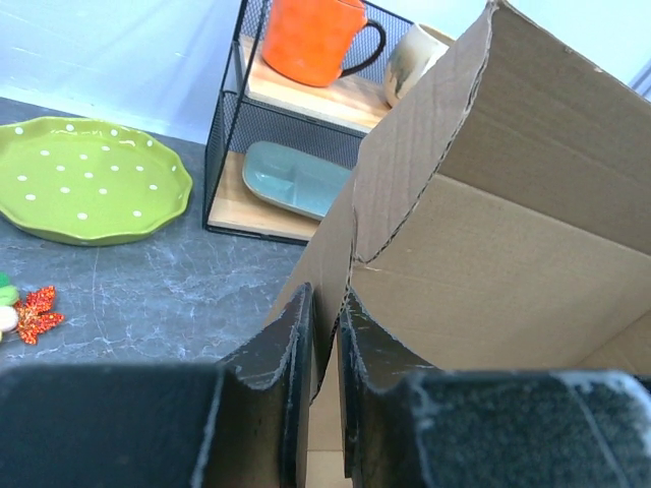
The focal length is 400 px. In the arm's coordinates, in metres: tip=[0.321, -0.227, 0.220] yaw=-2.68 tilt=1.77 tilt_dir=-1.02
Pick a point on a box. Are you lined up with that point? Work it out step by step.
Box: at (486, 228)
Going straight down, the gripper lands at: (326, 295)
Error right in the image ≈ 0.070 m
Error up in the image ≈ 0.048 m
Image right, in the arm's axes = (cos(yaw), sin(yaw)) = (cos(-2.68), sin(-2.68)) = (-0.895, -0.445)
Image up, in the arm's axes = (-sin(yaw), cos(yaw)) = (0.445, -0.895)
Move = error right × image right + error up × image up = 0.070 × (-0.895, -0.445) + 0.048 × (0.445, -0.895) = (-0.041, -0.074) m
Goal = tip + move = (0.321, -0.227) + (-0.041, -0.074) = (0.280, -0.301) m
Length of the move = √((-0.041)² + (-0.074)²) = 0.085 m
Lined up (within 0.02 m)? 0.085 ≥ 0.02, so no
